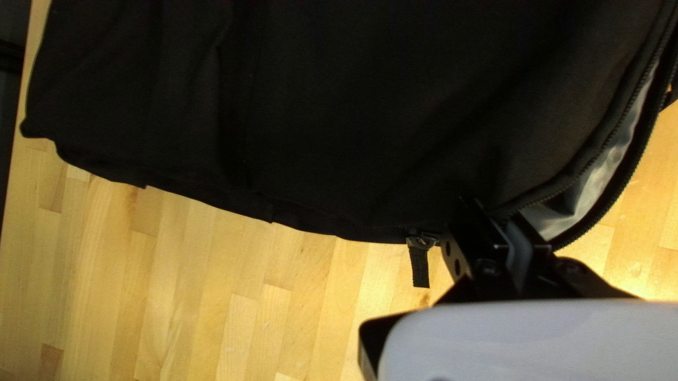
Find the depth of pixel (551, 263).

11.8 cm

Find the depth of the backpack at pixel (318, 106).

17.7 cm

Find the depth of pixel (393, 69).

16.5 cm

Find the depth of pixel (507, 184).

13.7 cm

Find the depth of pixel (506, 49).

15.0 cm

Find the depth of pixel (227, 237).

33.5 cm

